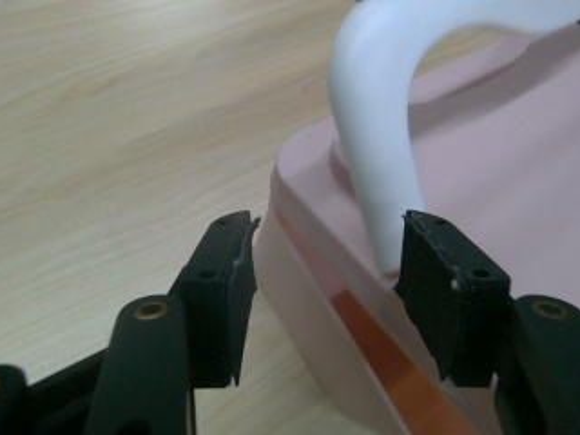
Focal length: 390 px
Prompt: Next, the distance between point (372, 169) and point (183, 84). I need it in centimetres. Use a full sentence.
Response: Taking depth into account, point (372, 169) and point (183, 84) are 27.1 cm apart.

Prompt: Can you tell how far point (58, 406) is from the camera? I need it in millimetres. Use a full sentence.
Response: Relative to the camera, point (58, 406) sits at a depth of 62 mm.

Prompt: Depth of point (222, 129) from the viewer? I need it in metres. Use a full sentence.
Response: Point (222, 129) has a depth from the camera of 0.332 m.

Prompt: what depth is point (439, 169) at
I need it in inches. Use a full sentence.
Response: The depth of point (439, 169) is 7.1 in.

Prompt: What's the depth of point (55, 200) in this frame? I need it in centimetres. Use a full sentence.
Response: The distance from the camera to point (55, 200) is 28.4 cm.

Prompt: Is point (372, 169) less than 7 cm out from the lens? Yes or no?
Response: No

